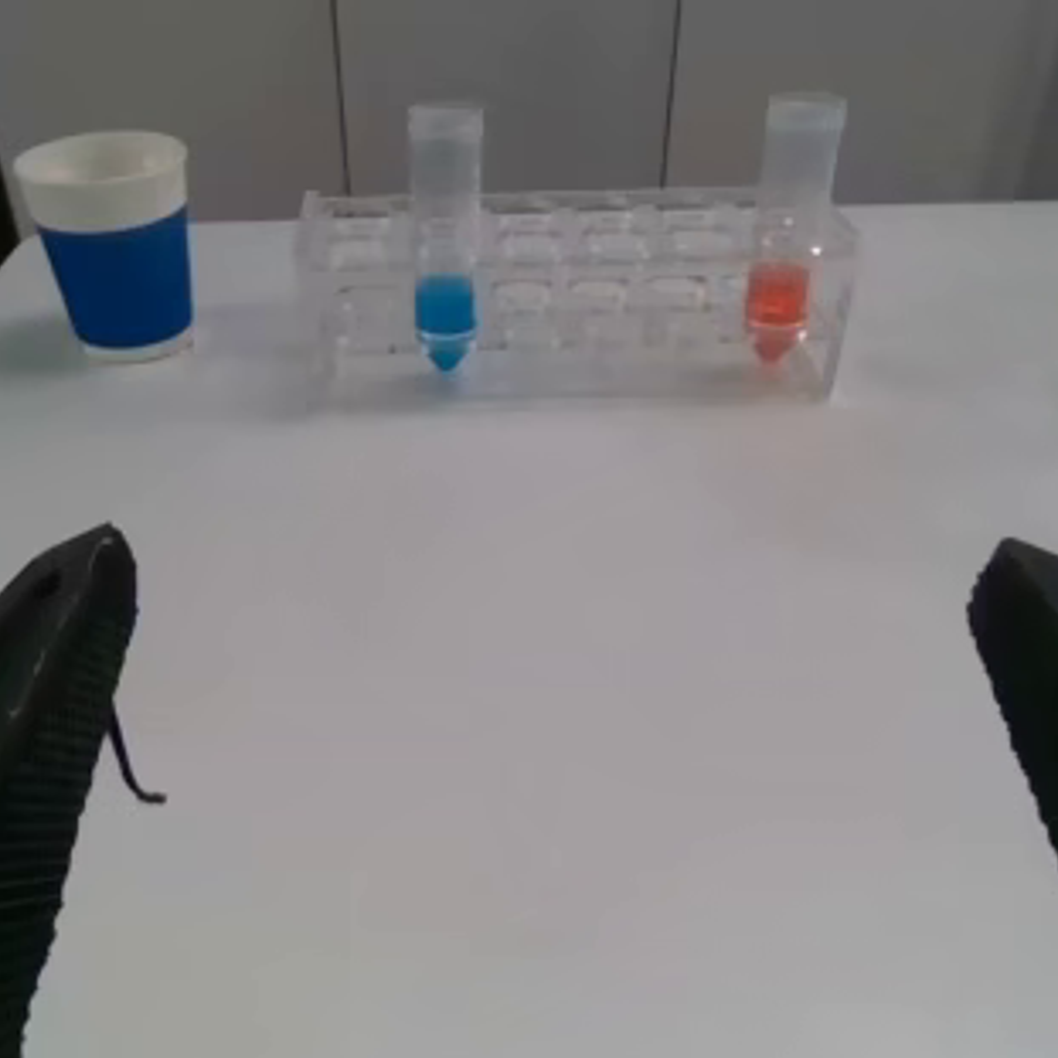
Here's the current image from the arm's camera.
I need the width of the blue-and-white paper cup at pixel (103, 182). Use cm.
6.3

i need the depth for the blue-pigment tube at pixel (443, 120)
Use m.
0.456

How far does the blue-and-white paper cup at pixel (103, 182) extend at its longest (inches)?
4.2

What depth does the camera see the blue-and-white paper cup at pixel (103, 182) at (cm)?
47.4

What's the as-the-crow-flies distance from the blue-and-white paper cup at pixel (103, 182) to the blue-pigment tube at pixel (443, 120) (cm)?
14.9

